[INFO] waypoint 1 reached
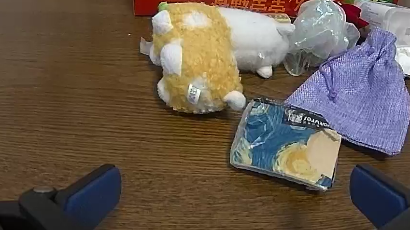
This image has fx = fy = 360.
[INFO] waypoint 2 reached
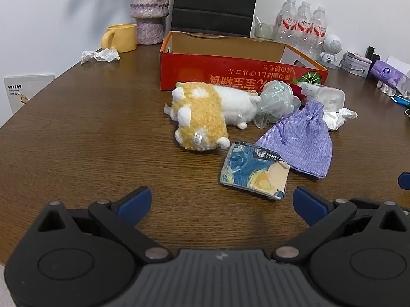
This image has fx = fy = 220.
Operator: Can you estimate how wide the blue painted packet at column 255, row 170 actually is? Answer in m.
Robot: 0.066 m.
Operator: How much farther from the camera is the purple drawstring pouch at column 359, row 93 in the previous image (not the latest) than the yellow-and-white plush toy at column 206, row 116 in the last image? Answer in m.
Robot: 0.061 m.
